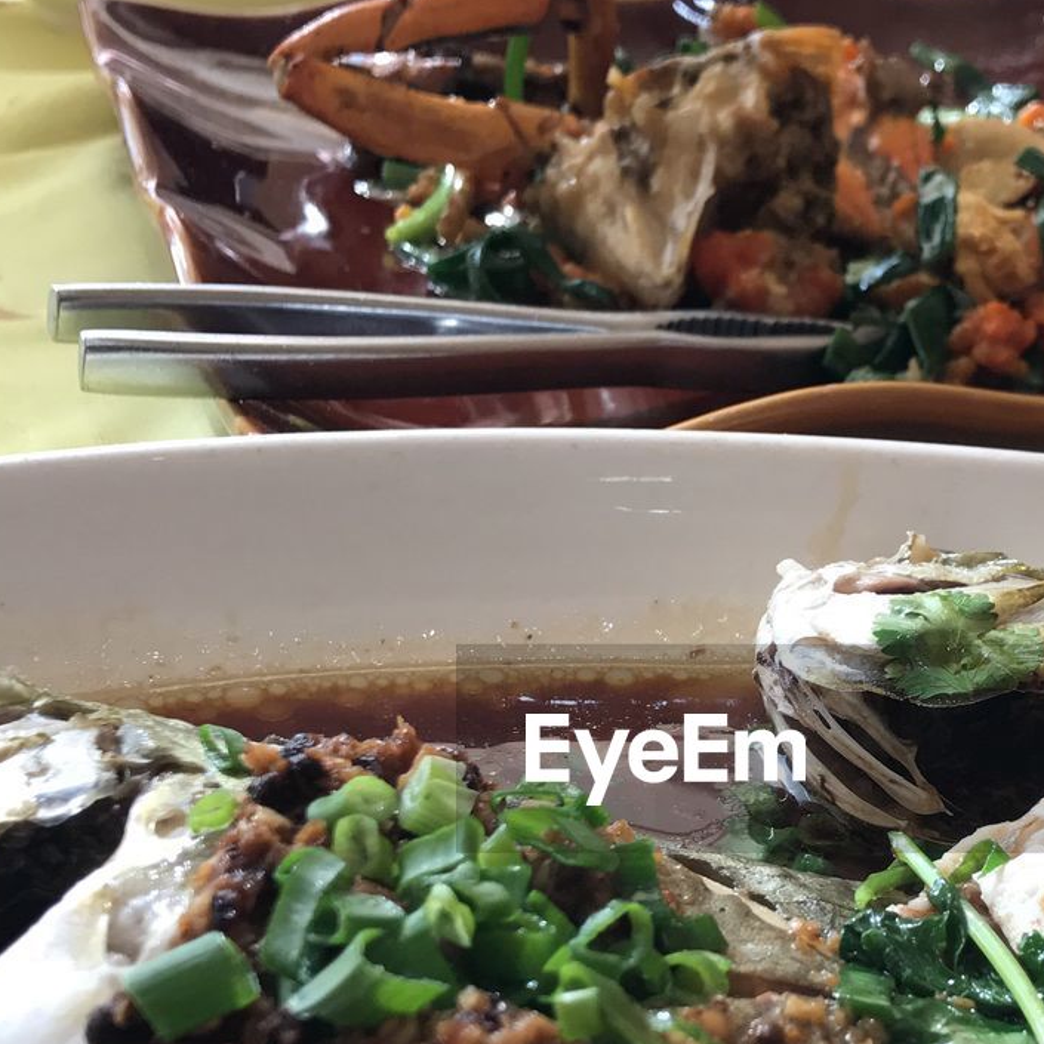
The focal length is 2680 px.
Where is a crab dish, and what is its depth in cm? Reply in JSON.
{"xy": [813, 184], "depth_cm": 67.9}
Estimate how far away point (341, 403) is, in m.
0.599
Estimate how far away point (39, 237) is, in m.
0.707
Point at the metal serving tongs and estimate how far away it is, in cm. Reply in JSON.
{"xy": [407, 345], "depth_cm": 58.5}
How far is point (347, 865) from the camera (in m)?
0.430
